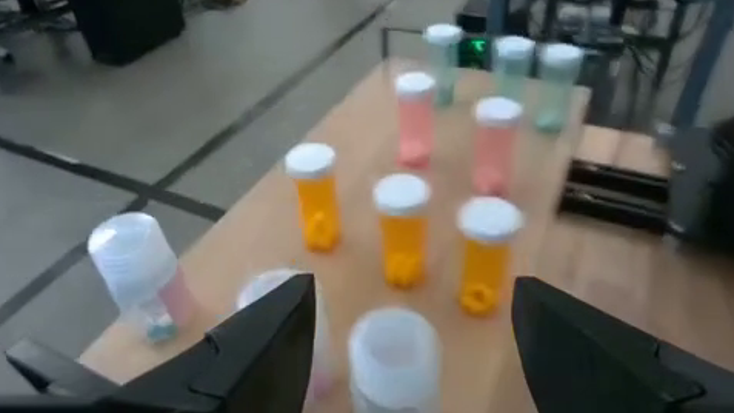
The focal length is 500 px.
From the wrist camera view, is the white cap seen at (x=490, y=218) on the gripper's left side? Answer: No.
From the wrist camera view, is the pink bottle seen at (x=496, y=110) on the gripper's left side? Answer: No.
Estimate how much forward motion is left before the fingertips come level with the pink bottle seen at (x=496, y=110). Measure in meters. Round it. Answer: 0.21 meters.
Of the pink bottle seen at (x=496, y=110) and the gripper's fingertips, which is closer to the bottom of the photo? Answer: The gripper's fingertips.
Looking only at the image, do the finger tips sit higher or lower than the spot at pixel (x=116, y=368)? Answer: Higher.
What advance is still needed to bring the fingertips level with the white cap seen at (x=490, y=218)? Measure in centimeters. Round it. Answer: 12 centimeters.
